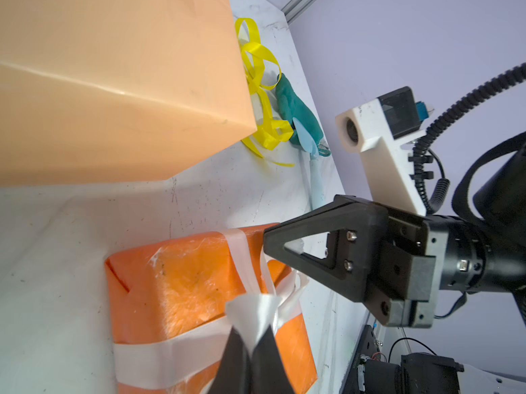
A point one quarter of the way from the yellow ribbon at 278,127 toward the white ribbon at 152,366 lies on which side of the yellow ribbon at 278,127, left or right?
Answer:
left
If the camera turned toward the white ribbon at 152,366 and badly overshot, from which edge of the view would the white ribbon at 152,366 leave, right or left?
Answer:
right
